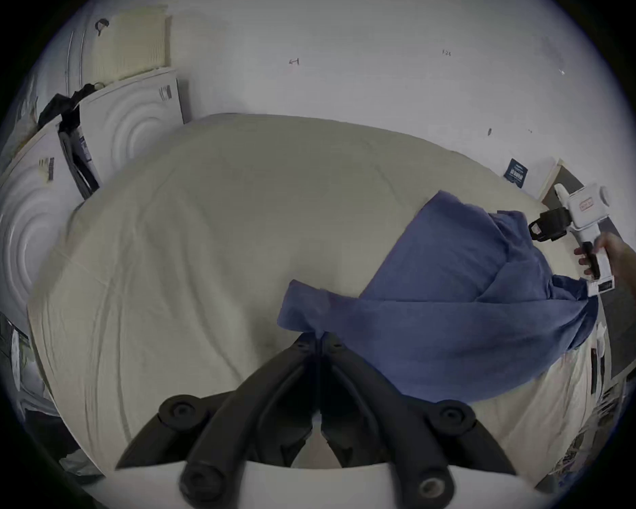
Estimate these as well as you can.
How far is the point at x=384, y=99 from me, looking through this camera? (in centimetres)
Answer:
Depth: 62.8 centimetres.
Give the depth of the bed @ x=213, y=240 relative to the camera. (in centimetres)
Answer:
About 19.9 centimetres from the camera.
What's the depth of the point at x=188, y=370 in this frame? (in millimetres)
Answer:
115 millimetres.
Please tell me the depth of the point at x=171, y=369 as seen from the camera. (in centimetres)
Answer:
The camera is 11.1 centimetres from the point at x=171, y=369.
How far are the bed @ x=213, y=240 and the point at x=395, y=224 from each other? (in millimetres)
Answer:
Approximately 227 millimetres.
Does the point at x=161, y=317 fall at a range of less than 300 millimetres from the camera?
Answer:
Yes
